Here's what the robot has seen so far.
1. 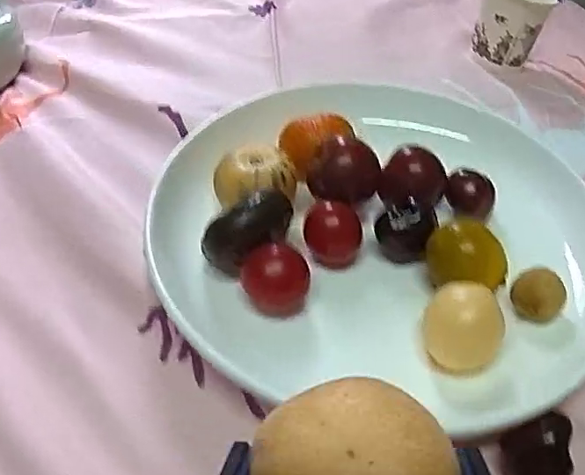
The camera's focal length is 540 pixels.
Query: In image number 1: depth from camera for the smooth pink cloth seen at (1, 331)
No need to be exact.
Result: 25 centimeters.
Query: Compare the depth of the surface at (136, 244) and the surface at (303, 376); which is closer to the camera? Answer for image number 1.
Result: The surface at (303, 376).
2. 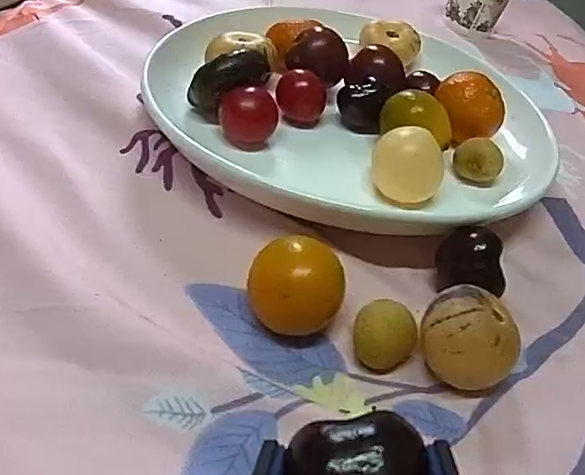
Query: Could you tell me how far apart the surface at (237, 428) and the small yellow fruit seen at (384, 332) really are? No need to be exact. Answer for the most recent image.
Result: 7 centimeters.
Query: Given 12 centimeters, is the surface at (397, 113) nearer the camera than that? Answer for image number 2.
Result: No.
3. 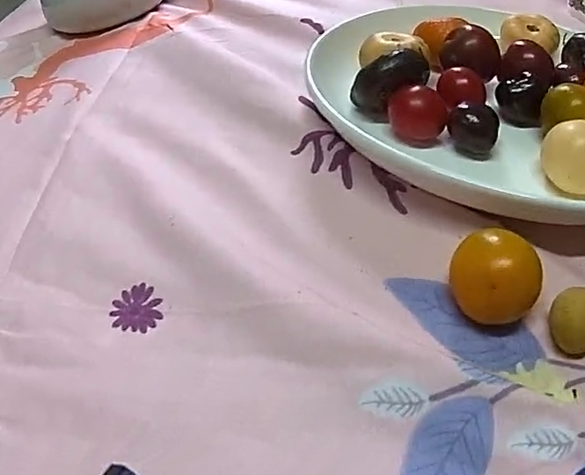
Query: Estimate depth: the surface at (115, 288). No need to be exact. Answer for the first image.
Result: 27 centimeters.
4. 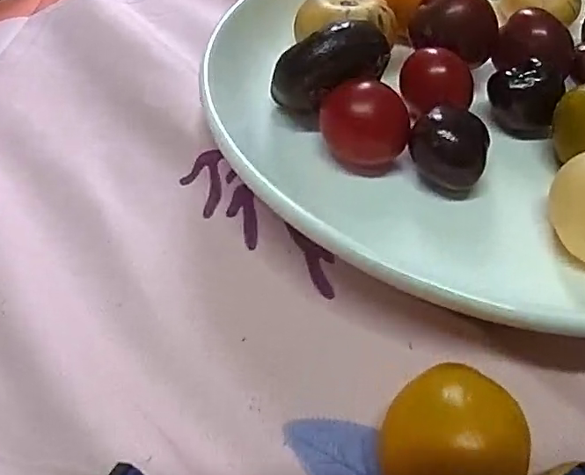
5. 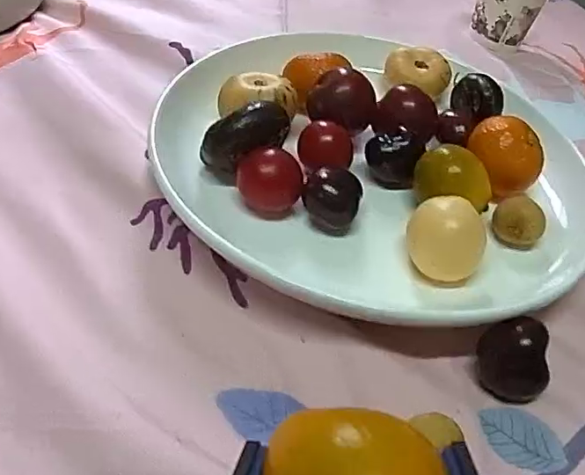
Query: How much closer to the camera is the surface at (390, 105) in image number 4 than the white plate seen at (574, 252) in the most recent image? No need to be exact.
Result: 7 centimeters.
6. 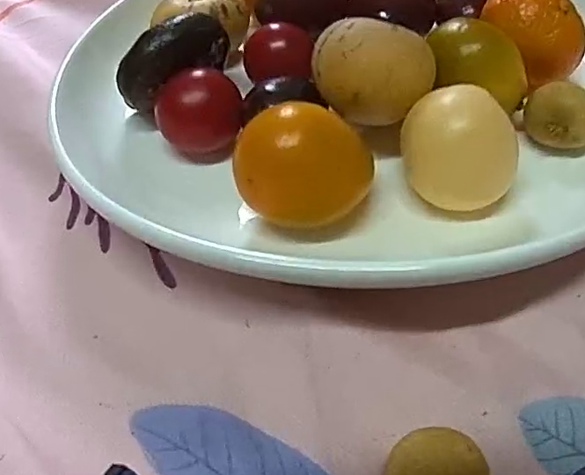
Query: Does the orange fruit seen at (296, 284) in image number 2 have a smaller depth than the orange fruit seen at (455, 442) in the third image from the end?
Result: No.
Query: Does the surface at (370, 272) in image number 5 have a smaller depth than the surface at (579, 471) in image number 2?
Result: No.
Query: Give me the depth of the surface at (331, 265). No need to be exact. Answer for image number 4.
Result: 18 centimeters.
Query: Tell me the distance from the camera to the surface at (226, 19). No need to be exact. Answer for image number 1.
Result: 51 centimeters.
